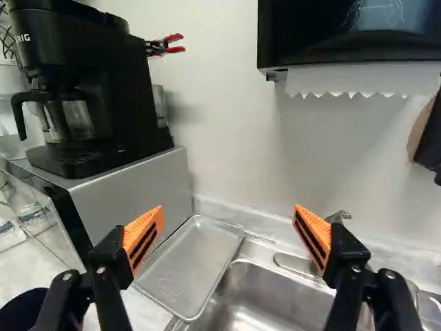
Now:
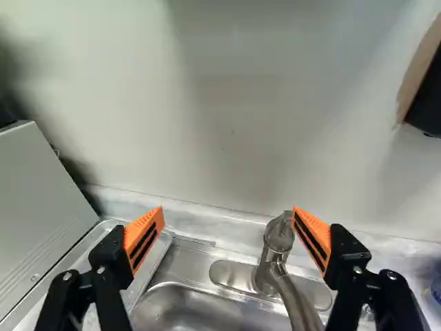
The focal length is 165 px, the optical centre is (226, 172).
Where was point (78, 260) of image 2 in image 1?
[181, 237]
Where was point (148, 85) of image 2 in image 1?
[254, 133]
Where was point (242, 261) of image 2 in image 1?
[297, 256]
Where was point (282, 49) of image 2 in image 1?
[336, 121]
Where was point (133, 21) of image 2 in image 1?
[256, 104]
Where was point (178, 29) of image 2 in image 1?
[280, 109]
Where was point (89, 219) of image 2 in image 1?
[189, 212]
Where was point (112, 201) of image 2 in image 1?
[203, 202]
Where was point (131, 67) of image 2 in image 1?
[247, 124]
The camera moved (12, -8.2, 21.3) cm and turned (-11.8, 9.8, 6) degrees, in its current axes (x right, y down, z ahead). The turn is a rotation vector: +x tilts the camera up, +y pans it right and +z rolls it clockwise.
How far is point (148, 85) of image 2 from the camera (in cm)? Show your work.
In image 1: (254, 133)
Lens distortion: small
Without the rotation = (254, 133) rotated by (11.8, -9.8, -6) degrees = (220, 94)
Shift in x = 220 - 148 = 72 px
Pixels from centre = 220 - 226 = -6 px
Depth = (focal length × move right - pixels from centre × move ahead) / shift = (165 × 12 - (-6) × 21.3) / 72 = (1980 - (-127.8)) / 72 = 2107.8 / 72 = 29.3 cm
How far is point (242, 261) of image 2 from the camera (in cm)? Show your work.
In image 1: (297, 256)
Lens distortion: small
Without the rotation = (297, 256) rotated by (11.8, -9.8, -6) degrees = (267, 208)
Shift in y = 208 - 261 = -53 px
Pixels from centre = 208 - 172 = 36 px
Depth = (focal length × move down - pixels from centre × move ahead) / shift = (165 × (-8.2) - 36 × 21.3) / (-53) = (-1353 - 766.8) / (-53) = -2119.8 / (-53) = 40.0 cm
